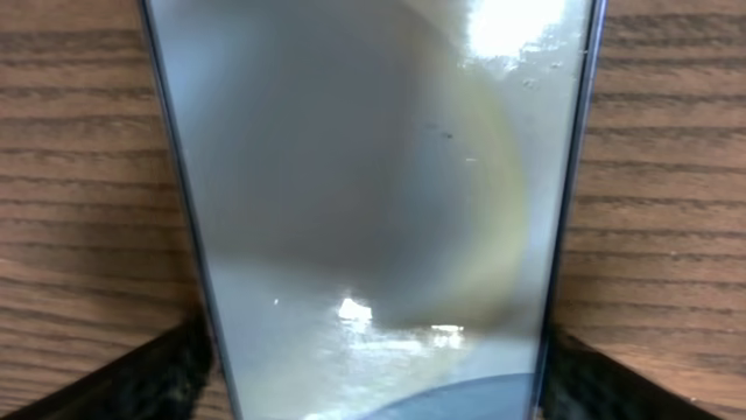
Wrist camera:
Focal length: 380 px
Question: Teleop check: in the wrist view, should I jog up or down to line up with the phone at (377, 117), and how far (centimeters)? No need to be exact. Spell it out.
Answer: up six centimetres

